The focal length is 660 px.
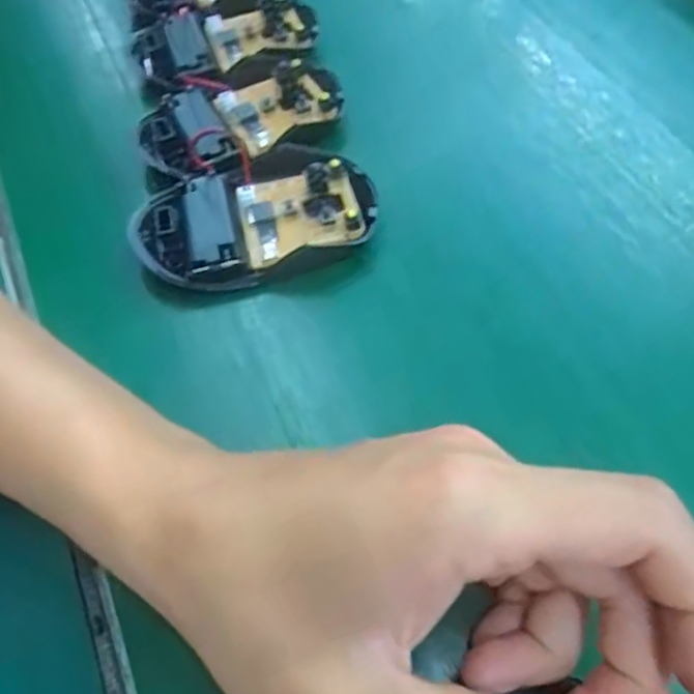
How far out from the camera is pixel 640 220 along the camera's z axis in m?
0.27

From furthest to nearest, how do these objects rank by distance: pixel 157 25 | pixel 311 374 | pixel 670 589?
1. pixel 157 25
2. pixel 311 374
3. pixel 670 589

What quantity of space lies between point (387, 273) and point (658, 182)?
124 millimetres

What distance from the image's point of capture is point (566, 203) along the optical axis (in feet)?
0.90

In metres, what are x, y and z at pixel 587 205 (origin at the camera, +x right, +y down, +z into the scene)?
(0.100, -0.058, 0.274)

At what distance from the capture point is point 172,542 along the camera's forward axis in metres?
0.15

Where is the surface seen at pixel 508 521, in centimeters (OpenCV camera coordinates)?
(3.2, 3.5, 13.3)

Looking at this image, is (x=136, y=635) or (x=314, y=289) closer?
(x=136, y=635)

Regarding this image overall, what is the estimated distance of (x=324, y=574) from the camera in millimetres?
138

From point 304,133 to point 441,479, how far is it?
19.7cm

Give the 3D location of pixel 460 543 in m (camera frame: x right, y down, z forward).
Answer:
(0.023, 0.039, 0.133)

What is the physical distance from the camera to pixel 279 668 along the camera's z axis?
0.451 ft

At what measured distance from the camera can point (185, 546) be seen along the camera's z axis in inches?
6.00

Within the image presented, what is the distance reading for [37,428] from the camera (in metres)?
0.17

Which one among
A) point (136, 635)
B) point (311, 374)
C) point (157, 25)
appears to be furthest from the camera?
point (157, 25)

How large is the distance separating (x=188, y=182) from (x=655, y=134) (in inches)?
8.10

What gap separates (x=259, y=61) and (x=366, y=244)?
0.12m

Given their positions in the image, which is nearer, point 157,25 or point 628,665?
point 628,665

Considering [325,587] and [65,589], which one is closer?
[325,587]

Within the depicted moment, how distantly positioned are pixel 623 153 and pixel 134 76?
0.24 meters

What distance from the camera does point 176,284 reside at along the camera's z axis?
0.25 metres

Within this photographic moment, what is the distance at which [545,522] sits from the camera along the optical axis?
134 millimetres

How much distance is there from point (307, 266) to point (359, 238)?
0.02 metres
